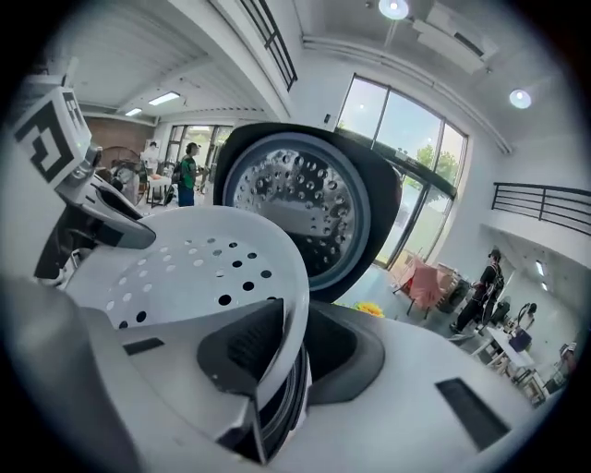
Please tell me the depth of the spot at column 219, row 170 as seen from the camera. Report lengths in mm. Roughly is fine. Reply in plain English. The spot at column 219, row 170 sits about 200 millimetres away.
Guess how far the spot at column 233, row 200 is from the lens. Report lengths in mm. Roughly is fine. Reply in plain English. 226 millimetres or so.
farther from camera: the spot at column 333, row 119 or the spot at column 222, row 181? Reply in plain English. The spot at column 333, row 119 lies farther out.
What distance is the spot at column 319, row 259 from the camera at in mm? Roughly is fine. Reply in plain English. About 193 millimetres.
Which has the larger depth value, the spot at column 187, row 125 or the spot at column 298, row 158? Reply in plain English. The spot at column 187, row 125 is the more distant one.
The spot at column 333, row 119 is how far from the spot at column 233, row 200 in mm? Roughly is fine. Reply in plain English. Somewhere around 3354 millimetres.
